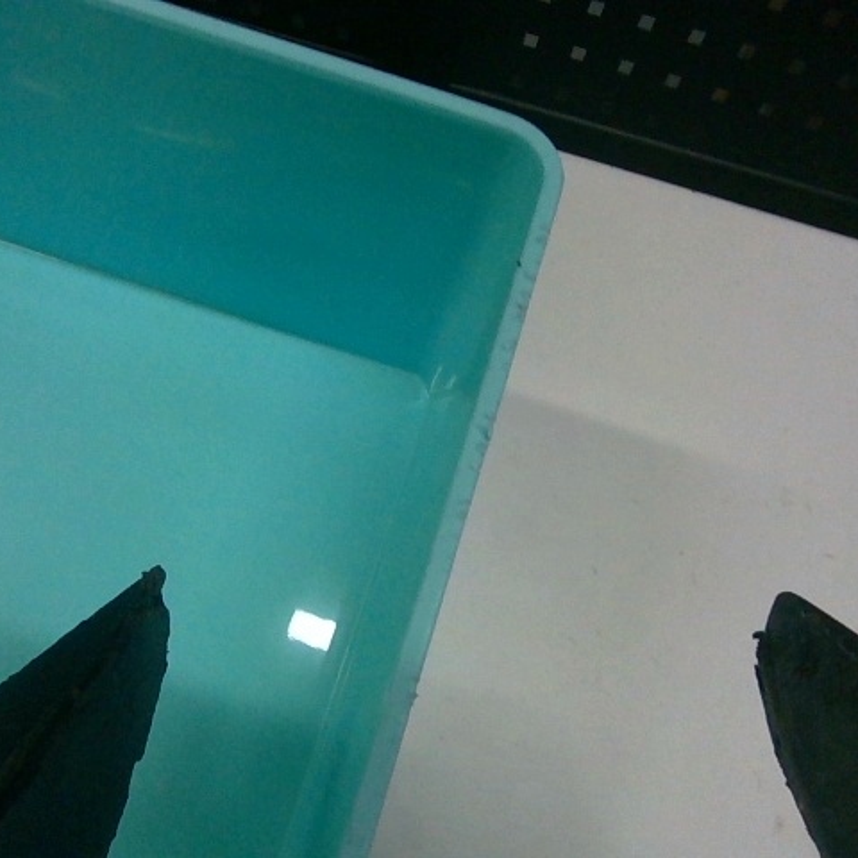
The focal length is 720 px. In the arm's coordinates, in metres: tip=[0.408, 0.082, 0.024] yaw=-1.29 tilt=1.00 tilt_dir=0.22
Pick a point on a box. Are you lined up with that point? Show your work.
Box: at (138, 358)
Spot straight below the gripper: (465, 604)
Error right in the image ≈ -0.084 m
Error up in the image ≈ 0.096 m
Image right, in the arm's axes = (cos(yaw), sin(yaw)) = (cos(-1.29), sin(-1.29)) = (0.277, -0.961)
Image up, in the arm's axes = (-sin(yaw), cos(yaw)) = (0.961, 0.277)
Move = error right × image right + error up × image up = -0.084 × (0.277, -0.961) + 0.096 × (0.961, 0.277) = (0.069, 0.107) m
New position = tip + move = (0.408, 0.082) + (0.069, 0.107) = (0.477, 0.189) m
Distance to move = √(0.069² + 0.107²) = 0.127 m
Lined up (within 0.02 m)? 0.127 ≥ 0.02, so no
